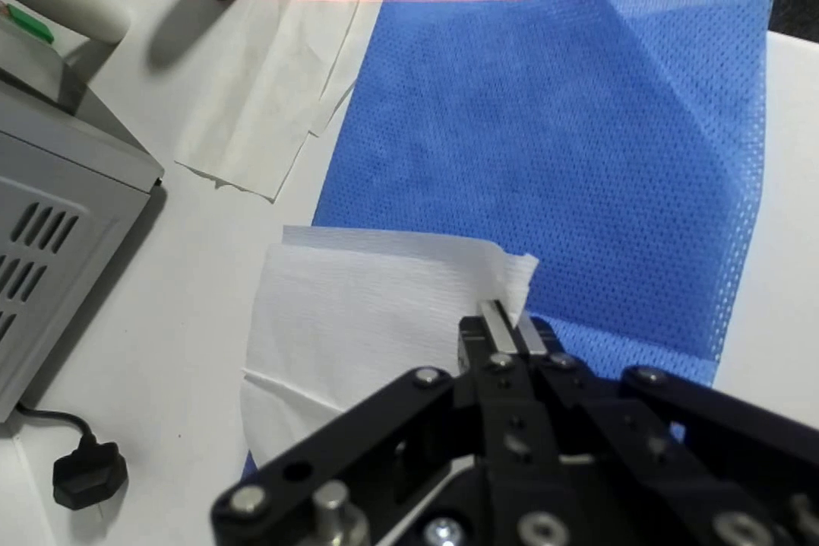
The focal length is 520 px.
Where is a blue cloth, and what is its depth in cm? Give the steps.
Pixel: (527, 138)
Edges: (329, 165), (760, 193)
Size in the image = √((760 − 329)² + (193 − 165)²) = 432 px
Actual size ≈ 25.6 cm
Depth = focal length × actual size ÷ size in the image = 520 × 25.6 ÷ 432 = 30.8 cm
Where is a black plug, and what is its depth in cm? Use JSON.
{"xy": [90, 472], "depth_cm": 39.1}
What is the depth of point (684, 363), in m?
0.25
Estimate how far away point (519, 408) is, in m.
0.10
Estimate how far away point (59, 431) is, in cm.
47.6
